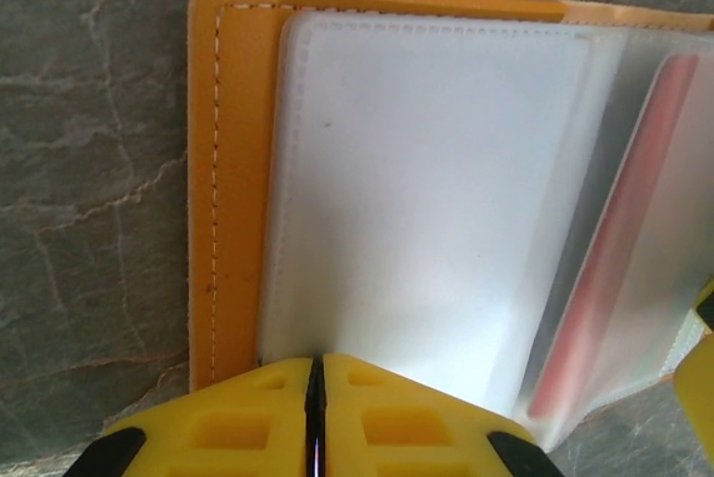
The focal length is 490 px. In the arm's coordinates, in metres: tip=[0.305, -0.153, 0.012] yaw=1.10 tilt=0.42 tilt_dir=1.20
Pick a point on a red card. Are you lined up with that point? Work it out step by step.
Red card: at (614, 257)
Going straight down, the gripper lands at: (305, 363)
Error right in the picture ≈ 0.070 m
Error up in the picture ≈ 0.013 m
Picture right, in the arm's axes = (cos(yaw), sin(yaw)) = (cos(1.10), sin(1.10)) = (0.454, 0.891)
Picture up, in the arm's axes = (-sin(yaw), cos(yaw)) = (-0.891, 0.454)
Move = error right × picture right + error up × picture up = 0.070 × (0.454, 0.891) + 0.013 × (-0.891, 0.454) = (0.020, 0.068) m
New position = tip + move = (0.305, -0.153) + (0.020, 0.068) = (0.325, -0.085) m
Distance to move = √(0.020² + 0.068²) = 0.071 m
Lined up (within 0.02 m)? 0.071 ≥ 0.02, so no
